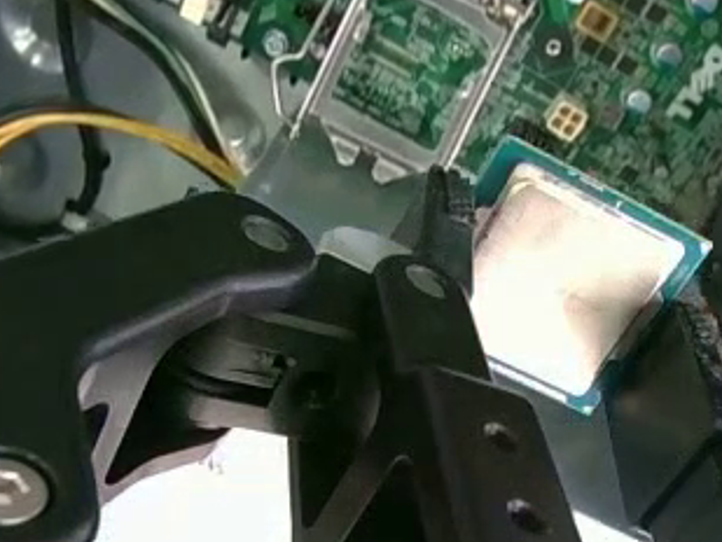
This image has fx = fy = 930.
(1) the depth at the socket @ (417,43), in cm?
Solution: Approximately 30.0 centimetres.
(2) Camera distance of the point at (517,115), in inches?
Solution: Approximately 12.0 inches.
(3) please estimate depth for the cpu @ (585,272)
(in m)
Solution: Approximately 0.143 metres.
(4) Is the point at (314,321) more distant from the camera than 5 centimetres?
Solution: Yes.
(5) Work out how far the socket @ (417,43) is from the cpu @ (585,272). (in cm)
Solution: Approximately 17.3 centimetres.
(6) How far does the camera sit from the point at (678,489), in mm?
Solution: Approximately 122 millimetres.
